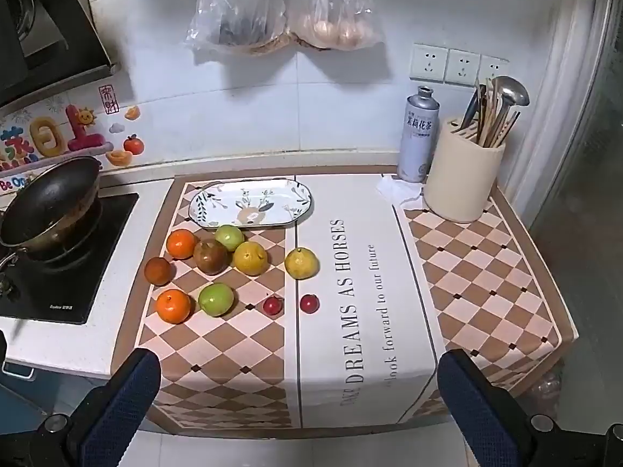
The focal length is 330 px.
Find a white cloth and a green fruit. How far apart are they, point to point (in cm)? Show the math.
White cloth: at (404, 194), depth ≈ 76.1 cm
Green fruit: at (215, 299), depth ≈ 54.7 cm
Offset in the image plane ≈ 44.9 cm
Depth offset = 76.1 − 54.7 = 21.4 cm
Straight-line distance = √(offset in the image plane² + depth offset²) = √(44.9² + 21.4²) = 49.7 cm
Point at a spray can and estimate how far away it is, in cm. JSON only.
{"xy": [422, 109], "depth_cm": 65.4}
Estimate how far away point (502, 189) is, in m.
0.811
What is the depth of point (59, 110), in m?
0.660
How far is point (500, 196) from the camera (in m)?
0.764
